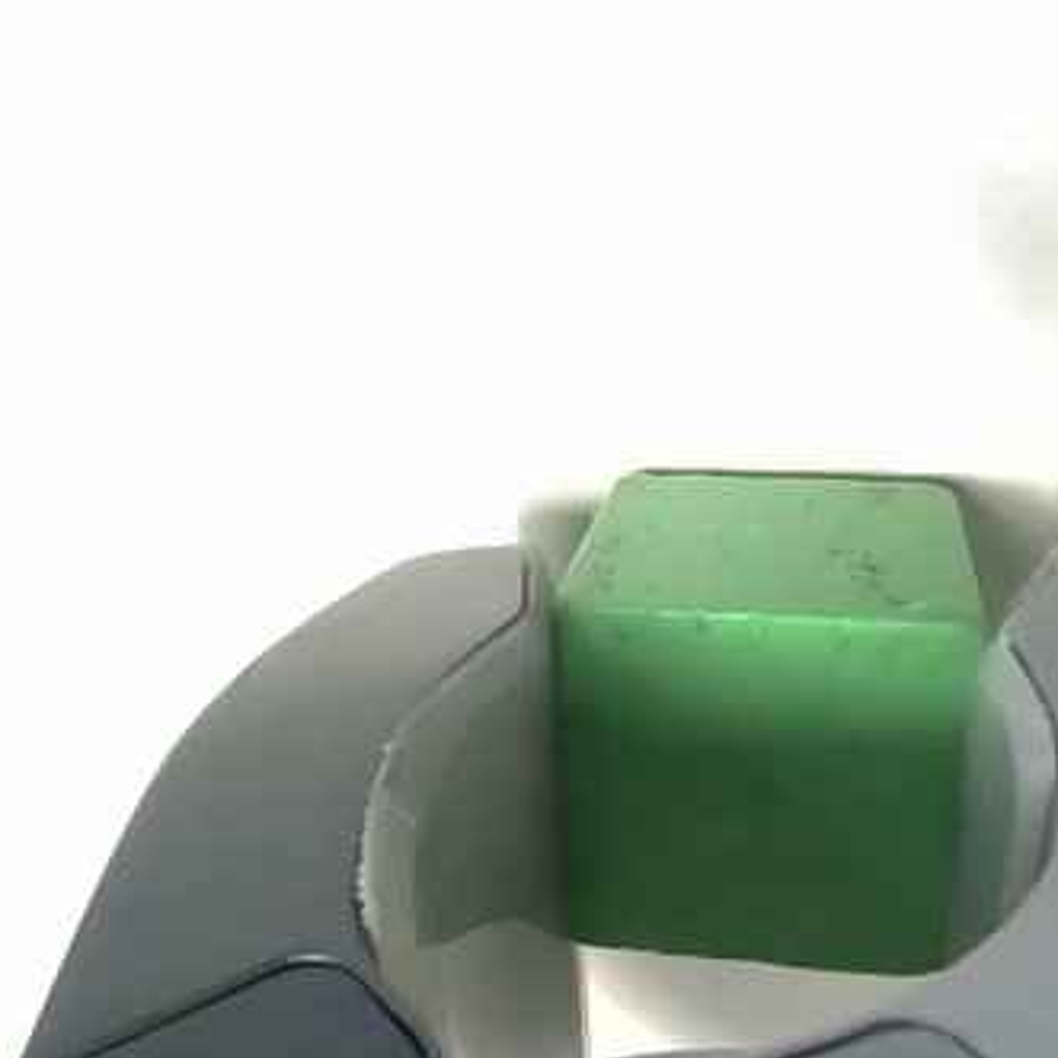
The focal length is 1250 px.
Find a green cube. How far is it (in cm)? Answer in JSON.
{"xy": [765, 637], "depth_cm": 11.0}
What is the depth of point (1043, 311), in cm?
13.7
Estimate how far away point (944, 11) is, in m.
0.126
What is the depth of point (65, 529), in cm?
17.8
